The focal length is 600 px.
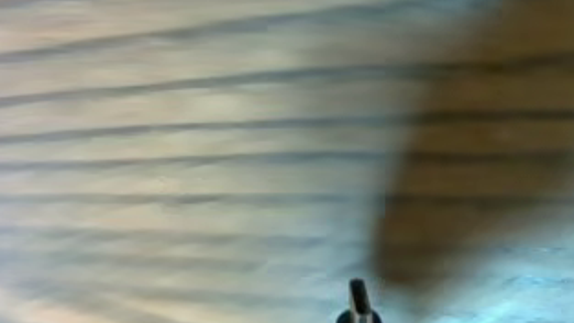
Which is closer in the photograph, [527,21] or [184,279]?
[527,21]

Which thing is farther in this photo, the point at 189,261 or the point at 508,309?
the point at 189,261

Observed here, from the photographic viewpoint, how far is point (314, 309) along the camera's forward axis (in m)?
0.114

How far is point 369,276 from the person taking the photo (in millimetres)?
106

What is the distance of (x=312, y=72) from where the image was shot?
94mm

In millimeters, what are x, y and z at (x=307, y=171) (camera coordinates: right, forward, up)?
(4, 102, -2)

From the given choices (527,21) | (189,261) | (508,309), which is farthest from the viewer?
(189,261)

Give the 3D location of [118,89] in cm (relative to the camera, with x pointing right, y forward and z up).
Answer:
(-2.8, 10.8, 1.2)

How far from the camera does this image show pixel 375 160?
9.6 centimetres

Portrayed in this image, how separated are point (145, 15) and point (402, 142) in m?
0.045

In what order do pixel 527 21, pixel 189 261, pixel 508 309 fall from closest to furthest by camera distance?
1. pixel 527 21
2. pixel 508 309
3. pixel 189 261

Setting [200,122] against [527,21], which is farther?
[200,122]

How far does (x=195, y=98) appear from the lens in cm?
10.3

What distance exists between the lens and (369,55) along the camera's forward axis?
0.089m

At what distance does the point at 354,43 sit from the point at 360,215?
30 millimetres

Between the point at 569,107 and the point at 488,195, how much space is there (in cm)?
1.9

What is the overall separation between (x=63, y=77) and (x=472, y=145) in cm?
7.1

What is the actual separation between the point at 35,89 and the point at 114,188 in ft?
0.072

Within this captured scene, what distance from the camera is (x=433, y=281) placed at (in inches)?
4.01

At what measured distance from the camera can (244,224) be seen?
11.1cm

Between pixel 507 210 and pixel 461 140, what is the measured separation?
0.046 feet

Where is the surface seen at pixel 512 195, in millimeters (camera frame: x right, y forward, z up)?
(36, 90, -5)

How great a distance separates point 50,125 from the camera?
4.61 inches
